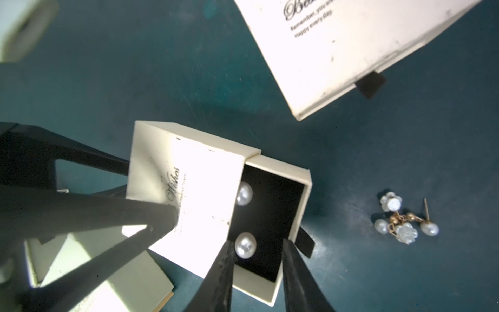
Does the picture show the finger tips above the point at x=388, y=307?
yes
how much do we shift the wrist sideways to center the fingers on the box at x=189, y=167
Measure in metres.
left by 0.037
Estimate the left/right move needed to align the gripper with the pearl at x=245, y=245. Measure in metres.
left by 0.004
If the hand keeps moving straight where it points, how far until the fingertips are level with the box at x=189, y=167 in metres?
0.027
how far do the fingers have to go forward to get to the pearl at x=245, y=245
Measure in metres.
0.007
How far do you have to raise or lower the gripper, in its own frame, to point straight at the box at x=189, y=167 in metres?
up by 0.035
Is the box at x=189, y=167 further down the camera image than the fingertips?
no
